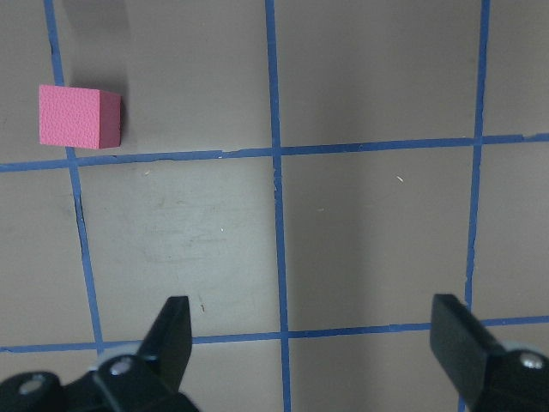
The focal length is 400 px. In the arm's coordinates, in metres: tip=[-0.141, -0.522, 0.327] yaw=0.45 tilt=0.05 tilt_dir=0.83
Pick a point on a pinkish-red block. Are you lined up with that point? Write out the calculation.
Pinkish-red block: at (80, 118)
Going straight down, the gripper lands at: (284, 185)
Error right in the picture ~ -0.206 m
Error up in the picture ~ 0.081 m
Picture right, in the arm's axes = (cos(yaw), sin(yaw)) = (cos(0.45), sin(0.45)) = (0.900, 0.435)
Picture up, in the arm's axes = (-sin(yaw), cos(yaw)) = (-0.435, 0.900)
Move = error right * picture right + error up * picture up = -0.206 * (0.900, 0.435) + 0.081 * (-0.435, 0.900) = (-0.221, -0.017) m
Target = tip + move = (-0.141, -0.522) + (-0.221, -0.017) = (-0.362, -0.539) m
Length of the move = sqrt((-0.221)**2 + (-0.017)**2) = 0.222 m
Lined up (within 0.02 m)? 0.222 >= 0.02, so no
